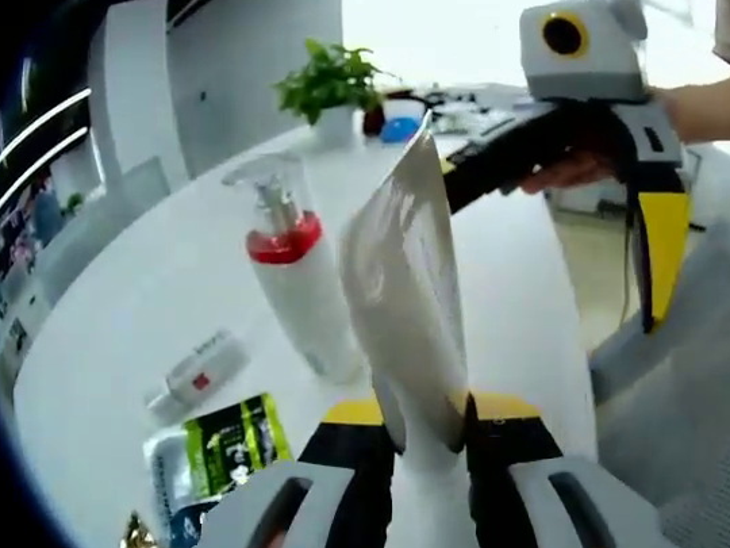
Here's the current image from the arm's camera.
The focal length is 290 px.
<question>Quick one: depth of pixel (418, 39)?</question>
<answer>1572 mm</answer>
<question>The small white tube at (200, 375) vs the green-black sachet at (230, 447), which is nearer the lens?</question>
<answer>The green-black sachet</answer>
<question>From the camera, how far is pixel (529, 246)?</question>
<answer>307 mm</answer>
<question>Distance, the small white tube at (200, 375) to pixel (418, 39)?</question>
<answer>2306 mm</answer>
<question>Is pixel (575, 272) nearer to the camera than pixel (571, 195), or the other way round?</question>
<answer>Pixel (575, 272)</answer>
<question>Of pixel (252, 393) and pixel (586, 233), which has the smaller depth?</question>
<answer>Pixel (252, 393)</answer>
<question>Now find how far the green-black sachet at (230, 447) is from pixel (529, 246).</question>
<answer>374 mm</answer>
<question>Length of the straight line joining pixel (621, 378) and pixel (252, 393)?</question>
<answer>304 mm</answer>
